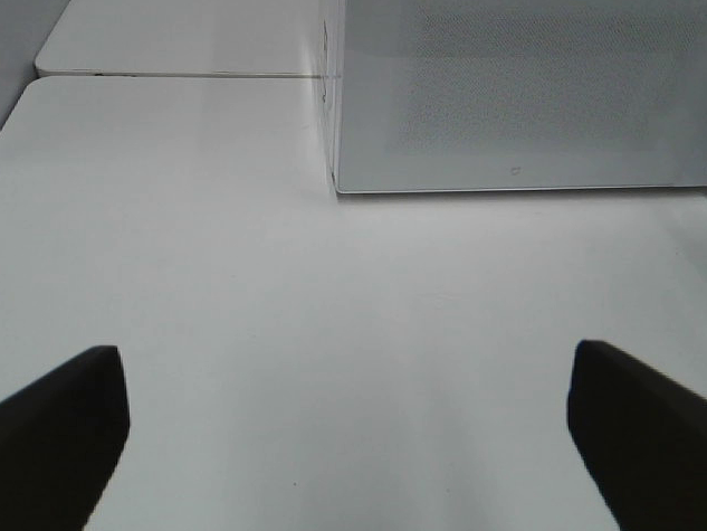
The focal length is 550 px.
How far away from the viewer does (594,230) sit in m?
0.53

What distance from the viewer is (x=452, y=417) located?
40.0cm

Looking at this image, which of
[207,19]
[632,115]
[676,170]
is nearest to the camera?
[632,115]

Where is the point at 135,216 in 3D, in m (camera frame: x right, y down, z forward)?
(-0.204, -0.046, 0.518)

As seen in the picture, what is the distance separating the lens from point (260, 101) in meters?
0.65

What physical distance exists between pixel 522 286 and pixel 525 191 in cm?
12.9

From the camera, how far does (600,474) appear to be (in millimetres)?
113

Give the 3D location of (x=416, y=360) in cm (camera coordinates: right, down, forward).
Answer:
(4.8, 7.3, 42.9)

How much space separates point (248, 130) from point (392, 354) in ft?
1.06

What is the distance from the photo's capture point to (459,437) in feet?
1.28

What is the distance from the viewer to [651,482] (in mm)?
96

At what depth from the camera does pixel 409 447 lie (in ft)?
1.26

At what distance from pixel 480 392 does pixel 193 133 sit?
408 millimetres

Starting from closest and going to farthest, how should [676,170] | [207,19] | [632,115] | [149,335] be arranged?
[149,335] → [632,115] → [676,170] → [207,19]

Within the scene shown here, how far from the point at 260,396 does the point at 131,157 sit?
0.32 meters

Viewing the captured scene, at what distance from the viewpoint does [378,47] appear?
0.41 m

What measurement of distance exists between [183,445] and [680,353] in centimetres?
38.2

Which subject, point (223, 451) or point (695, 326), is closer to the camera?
point (223, 451)

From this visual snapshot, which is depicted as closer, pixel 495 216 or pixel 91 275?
pixel 91 275

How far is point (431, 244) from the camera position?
51.1 cm

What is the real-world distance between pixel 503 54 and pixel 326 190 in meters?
0.21

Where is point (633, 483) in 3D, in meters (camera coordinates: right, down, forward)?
(0.050, 0.039, 0.102)

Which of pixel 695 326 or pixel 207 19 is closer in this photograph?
pixel 695 326
